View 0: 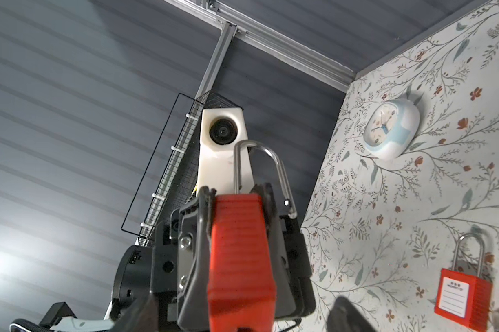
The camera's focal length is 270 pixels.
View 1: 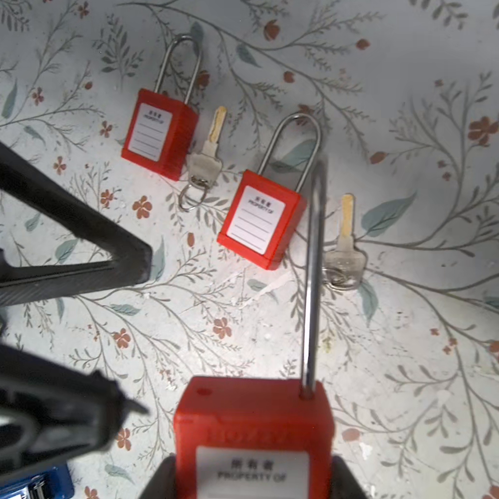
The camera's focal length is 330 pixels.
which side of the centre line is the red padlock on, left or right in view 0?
Right

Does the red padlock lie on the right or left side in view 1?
Left

